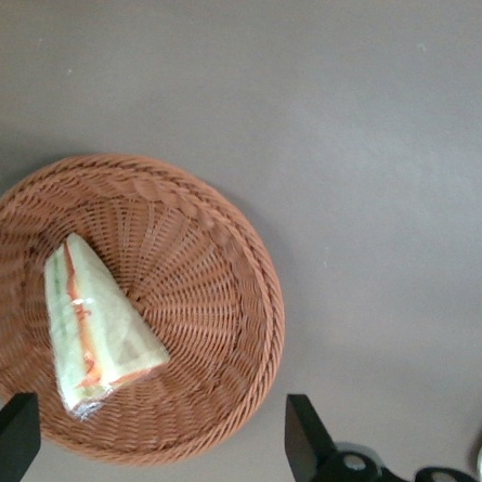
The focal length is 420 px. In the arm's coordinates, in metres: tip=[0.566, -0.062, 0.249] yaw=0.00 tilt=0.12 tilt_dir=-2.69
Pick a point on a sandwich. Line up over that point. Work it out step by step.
Sandwich: pixel (95, 325)
Where the gripper would land: (209, 265)
Offset right in the image ≈ -0.085 m
Offset up in the image ≈ -0.031 m
Image right, in the arm's axes = (cos(yaw), sin(yaw)) = (cos(0.00), sin(0.00)) = (1.000, 0.000)
Image up, in the arm's axes = (-sin(yaw), cos(yaw)) = (0.000, 1.000)
Move = offset right × image right + offset up × image up = -0.085 × (1.000, 0.000) + (-0.031) × (0.000, 1.000) = (-0.085, -0.031) m
Goal = tip + move = (0.566, -0.062) + (-0.085, -0.031) = (0.481, -0.093) m
Distance to move = √((-0.085)² + (-0.031)²) = 0.090 m
Lined up to begin with (within 0.02 m)? 0.090 ≥ 0.02, so no
